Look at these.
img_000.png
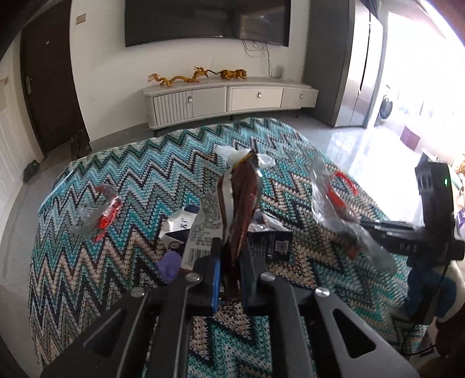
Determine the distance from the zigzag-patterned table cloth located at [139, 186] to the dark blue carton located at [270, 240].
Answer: Roughly 21.2cm.
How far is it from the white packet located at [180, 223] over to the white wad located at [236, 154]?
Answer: Roughly 14.9cm.
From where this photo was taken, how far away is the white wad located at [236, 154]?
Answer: Roughly 27.9cm.
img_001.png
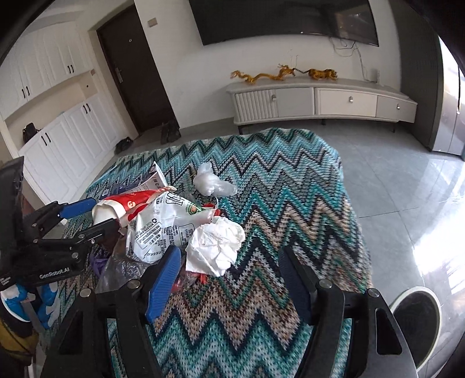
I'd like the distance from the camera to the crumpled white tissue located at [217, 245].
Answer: Roughly 16.9cm.
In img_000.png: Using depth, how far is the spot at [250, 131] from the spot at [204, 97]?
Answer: Roughly 105.5cm.
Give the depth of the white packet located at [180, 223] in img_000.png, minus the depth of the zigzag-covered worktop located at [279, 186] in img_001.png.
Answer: -6.6cm.
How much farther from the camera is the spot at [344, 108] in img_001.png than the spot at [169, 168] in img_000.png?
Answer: 76.4cm.
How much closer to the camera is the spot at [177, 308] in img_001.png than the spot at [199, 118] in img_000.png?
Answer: 116.9cm.
